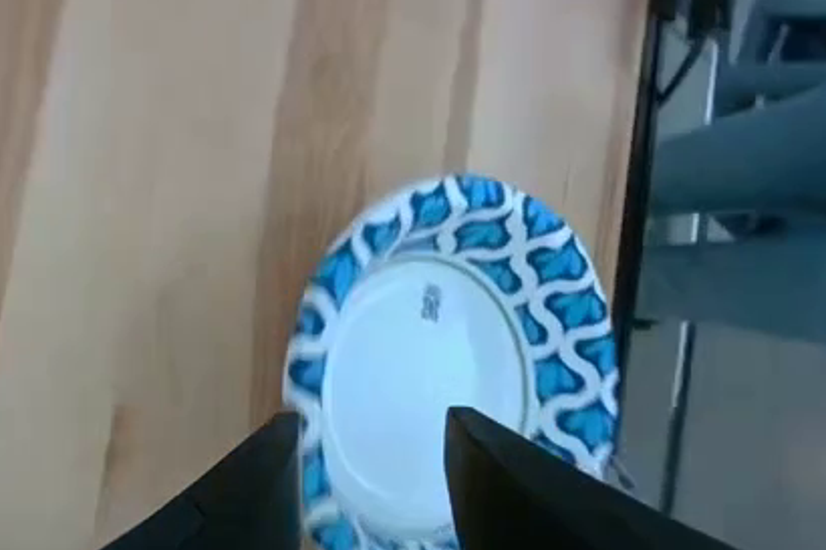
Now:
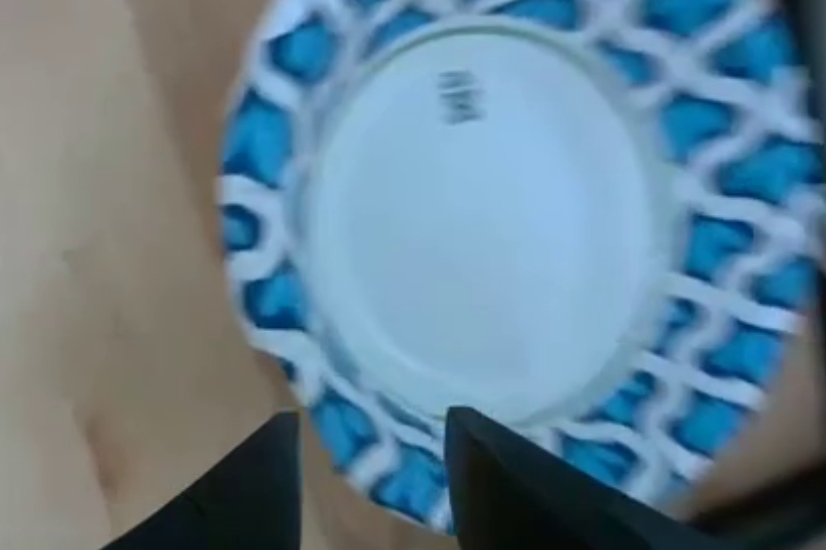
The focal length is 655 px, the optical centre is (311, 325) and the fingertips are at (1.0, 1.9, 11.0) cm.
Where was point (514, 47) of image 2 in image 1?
[473, 288]
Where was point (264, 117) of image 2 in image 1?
[348, 263]
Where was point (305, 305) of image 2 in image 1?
[322, 385]
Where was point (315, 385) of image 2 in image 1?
[313, 439]
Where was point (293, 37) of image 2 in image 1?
[382, 227]
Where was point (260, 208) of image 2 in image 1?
[326, 313]
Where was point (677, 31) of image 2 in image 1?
[564, 322]
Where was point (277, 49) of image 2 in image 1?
[371, 230]
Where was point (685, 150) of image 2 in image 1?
[549, 394]
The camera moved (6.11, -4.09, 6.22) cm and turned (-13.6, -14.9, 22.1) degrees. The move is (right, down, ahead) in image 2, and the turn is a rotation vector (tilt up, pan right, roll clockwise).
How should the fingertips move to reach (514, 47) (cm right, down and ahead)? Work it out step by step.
Same point in image 1: (473, 288)
Lens distortion: small
Corrected for the turn = (473, 288) rotated by (13.6, 14.9, -22.1) degrees = (619, 11)
Disparity in x = 619 − 514 = 105 px
Pixels from centre = 619 − 311 = 308 px
Depth = (focal length × move right − pixels from centre × move ahead) / disparity = (655 × 6.11 − 308 × 6.22) / 105 = (4002.05 − 1915.76) / 105 = 2086.29 / 105 = 19.9 cm
Right of the camera = (x − centre x) × depth / focal length = (514 − 311) × 19.9 / 655 = 6.2 cm
Down from the camera = (y − centre y) × depth / focal length = (47 − 325) × 19.9 / 655 = -8.4 cm
Offset = (right, down, depth) − fingertips = (6.2, -8.4, 19.9) − (1.0, 1.9, 11.0) = (5.2, -10.3, 8.9) cm
Between the fingers? no
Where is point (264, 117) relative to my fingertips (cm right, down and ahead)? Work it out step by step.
Same point in image 1: (348, 263)
Lens distortion: small
Corrected for the turn = (348, 263) rotated by (13.6, 14.9, -22.1) degrees = (467, 50)
Disparity in x = 467 − 264 = 203 px
Pixels from centre = 467 − 311 = 156 px
Depth = (focal length × move right − pixels from centre × move ahead) / disparity = (655 × 6.11 − 156 × 6.22) / 203 = (4002.05 − 970.32) / 203 = 3031.73 / 203 = 14.9 cm
Right of the camera = (x − centre x) × depth / focal length = (264 − 311) × 14.9 / 655 = -1.1 cm
Down from the camera = (y − centre y) × depth / focal length = (117 − 325) × 14.9 / 655 = -4.7 cm
Offset = (right, down, depth) − fingertips = (-1.1, -4.7, 14.9) − (1.0, 1.9, 11.0) = (-2.1, -6.6, 3.9) cm
Between the fingers? no
